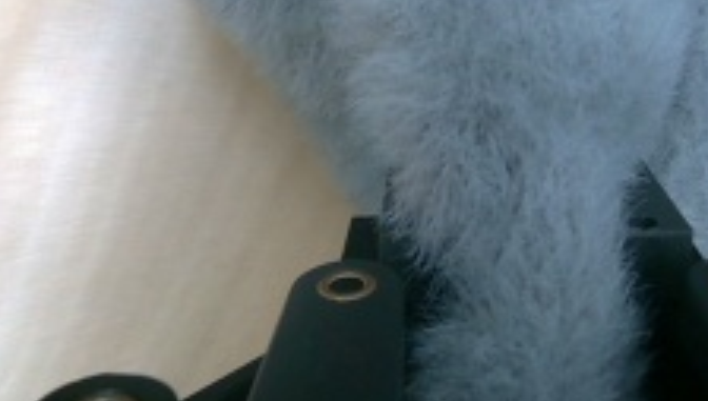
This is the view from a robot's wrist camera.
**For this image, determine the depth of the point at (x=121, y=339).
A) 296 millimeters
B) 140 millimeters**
B

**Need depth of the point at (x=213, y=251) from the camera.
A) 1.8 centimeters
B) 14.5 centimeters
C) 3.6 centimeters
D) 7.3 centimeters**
B

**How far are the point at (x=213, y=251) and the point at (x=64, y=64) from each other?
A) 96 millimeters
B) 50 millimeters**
B

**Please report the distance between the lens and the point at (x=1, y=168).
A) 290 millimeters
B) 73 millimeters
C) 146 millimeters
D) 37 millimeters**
C

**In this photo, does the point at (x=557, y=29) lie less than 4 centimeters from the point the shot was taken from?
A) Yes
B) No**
B

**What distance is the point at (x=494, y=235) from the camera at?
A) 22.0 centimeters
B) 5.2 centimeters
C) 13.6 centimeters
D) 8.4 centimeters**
D

